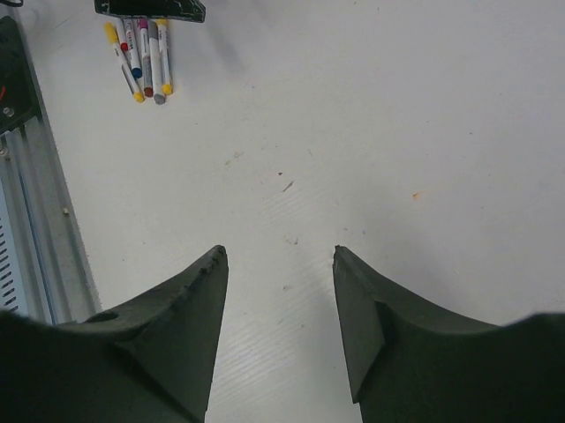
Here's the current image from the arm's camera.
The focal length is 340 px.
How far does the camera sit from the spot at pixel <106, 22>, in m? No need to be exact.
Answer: 0.46m
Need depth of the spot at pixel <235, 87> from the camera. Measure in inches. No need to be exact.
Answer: 15in
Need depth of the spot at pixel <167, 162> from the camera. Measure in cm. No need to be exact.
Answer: 38cm
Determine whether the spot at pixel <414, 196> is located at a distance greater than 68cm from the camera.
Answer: No
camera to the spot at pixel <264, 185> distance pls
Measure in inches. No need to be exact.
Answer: 14in
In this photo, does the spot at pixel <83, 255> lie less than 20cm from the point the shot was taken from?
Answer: No
